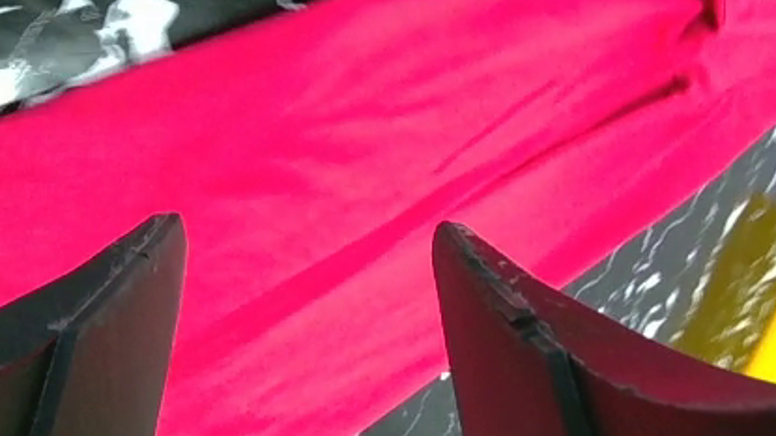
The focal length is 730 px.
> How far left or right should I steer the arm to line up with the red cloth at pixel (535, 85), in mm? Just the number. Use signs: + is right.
+104
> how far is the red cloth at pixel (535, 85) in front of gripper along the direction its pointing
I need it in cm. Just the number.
16
